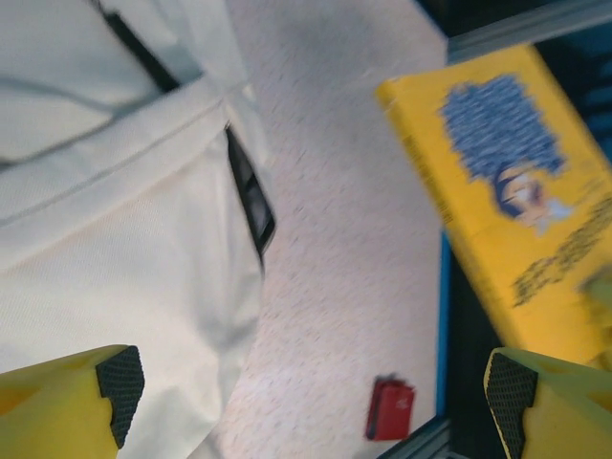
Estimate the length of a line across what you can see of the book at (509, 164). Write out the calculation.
True span ≈ 20.6 cm
Endpoints: (459, 64), (602, 351)
Apparent span = sqrt((602 - 459)^2 + (351 - 64)^2) = 321 px
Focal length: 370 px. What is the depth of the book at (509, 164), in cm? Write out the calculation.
Distance from the camera = focal length * true span / apparent span = 370 * 20.6 / 321 = 23.7 cm
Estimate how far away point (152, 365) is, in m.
0.22
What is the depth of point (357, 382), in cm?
47.6
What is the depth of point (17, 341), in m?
0.18
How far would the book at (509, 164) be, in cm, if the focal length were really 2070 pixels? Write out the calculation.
Distance from the camera = focal length * true span / apparent span = 2070 * 20.6 / 321 = 132.8 cm
